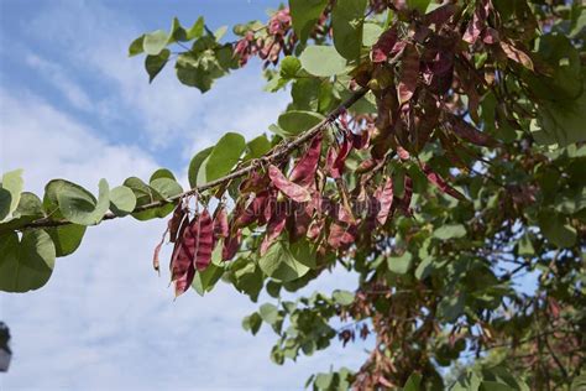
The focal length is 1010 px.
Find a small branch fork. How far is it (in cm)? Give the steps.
Location: (231, 175)
Edge pixels: (19, 229), (367, 90)
Size in pixels = √((367 - 19)² + (229 - 90)²) = 375 px
True size ≈ 55.6 cm
Depth = focal length · true size / size in pixels = 1010 · 55.6 / 375 = 149.7 cm
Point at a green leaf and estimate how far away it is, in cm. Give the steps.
Location: (83, 203)
Edge pixels: (57, 199), (109, 206)
Size in pixels = √((109 - 57)² + (206 - 199)²) = 52 px
True size ≈ 7.3 cm
Depth = focal length · true size / size in pixels = 1010 · 7.3 / 52 = 141.8 cm
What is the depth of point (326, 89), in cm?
188.1
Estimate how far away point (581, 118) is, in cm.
172.5
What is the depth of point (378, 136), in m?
1.414
